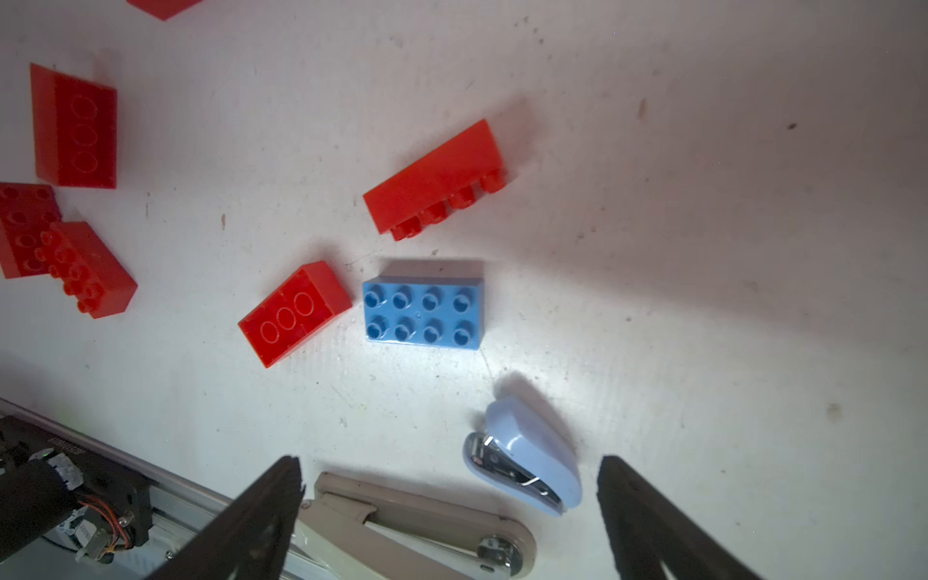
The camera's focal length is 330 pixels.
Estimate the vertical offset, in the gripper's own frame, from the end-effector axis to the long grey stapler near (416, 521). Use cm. It's 13.3 cm down in the gripper's frame.
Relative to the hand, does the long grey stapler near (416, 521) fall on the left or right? Left, judging by the image.
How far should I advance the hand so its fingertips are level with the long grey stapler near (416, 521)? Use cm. 6.3 cm.
